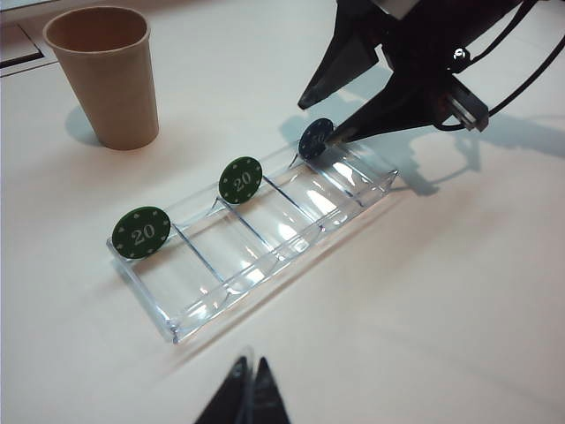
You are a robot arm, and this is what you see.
Between the point at <323, 177> and the point at <298, 391>, the one lying at greater depth is the point at <323, 177>.
Looking through the camera, the point at <257, 26> is about 51.5 centimeters away.
Looking through the camera, the point at <531, 152> is about 37.9 centimeters away.
In the real scene, the point at <456, 103> and the point at <346, 40> are separated by 9.8 centimeters, point to point.
Along the camera's viewing axis, the point at <346, 40> is 30.6 centimeters out.
The picture puts the point at <34, 210> at a depth of 29.7 centimeters.
